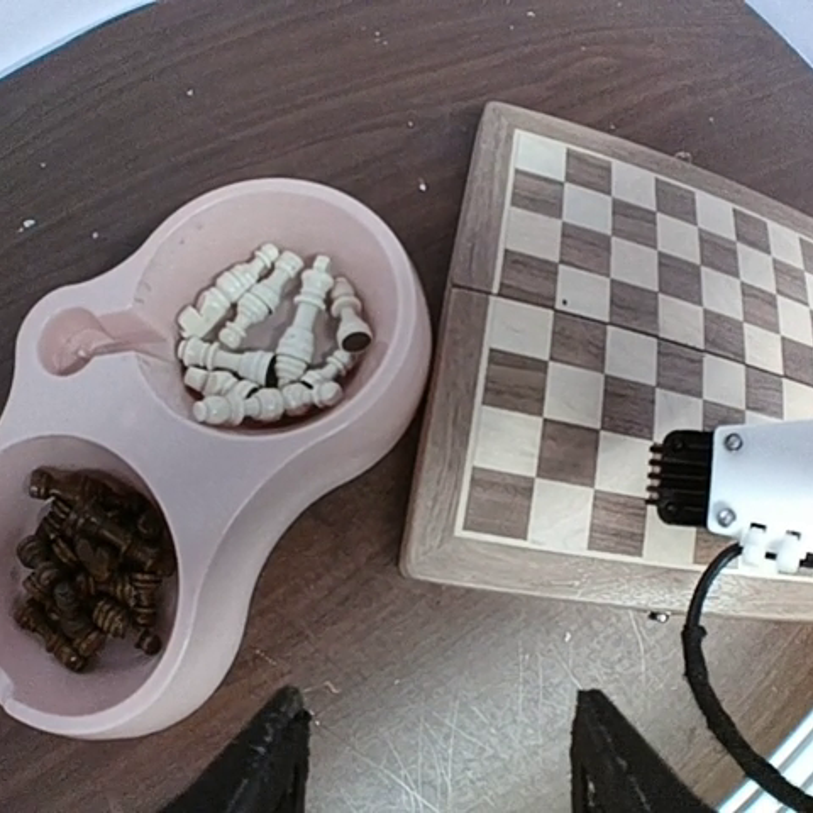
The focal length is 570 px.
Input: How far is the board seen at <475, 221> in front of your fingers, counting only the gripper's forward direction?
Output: 24.9 cm
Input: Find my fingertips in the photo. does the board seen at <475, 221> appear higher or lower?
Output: Higher
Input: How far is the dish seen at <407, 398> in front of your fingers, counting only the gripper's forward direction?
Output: 17.8 cm
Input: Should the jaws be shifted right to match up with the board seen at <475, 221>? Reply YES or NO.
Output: YES
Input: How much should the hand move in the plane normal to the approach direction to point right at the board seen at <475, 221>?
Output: Right by 1.7 cm / up by 6.4 cm
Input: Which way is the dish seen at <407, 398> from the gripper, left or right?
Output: Left
